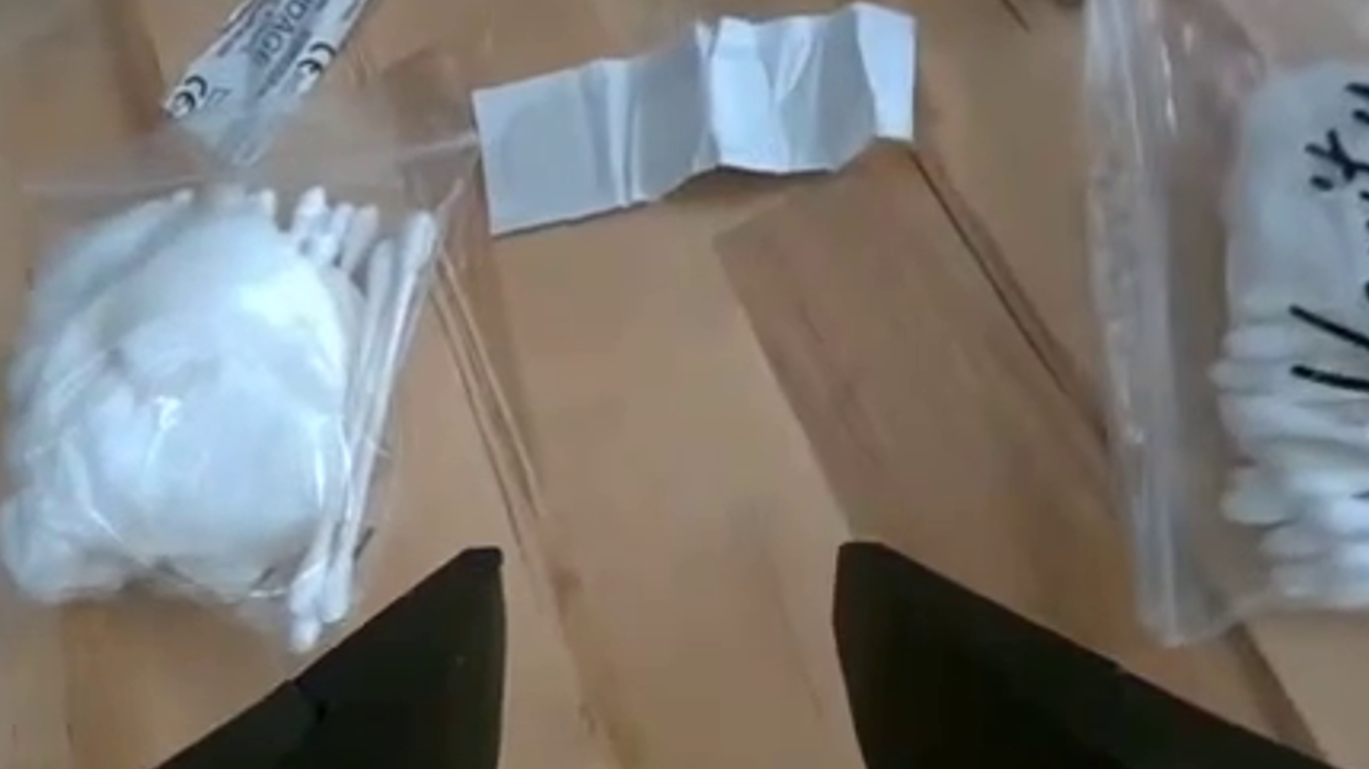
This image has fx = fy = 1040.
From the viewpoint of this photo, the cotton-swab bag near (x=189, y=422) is 16.9 cm away.
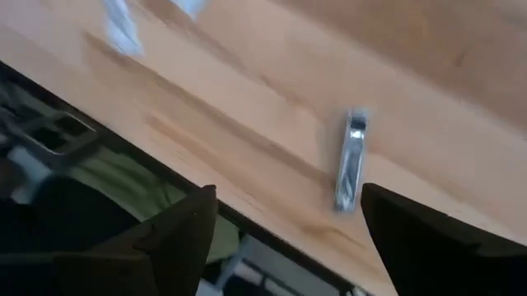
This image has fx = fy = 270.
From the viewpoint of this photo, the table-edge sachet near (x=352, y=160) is 18.1 cm away.
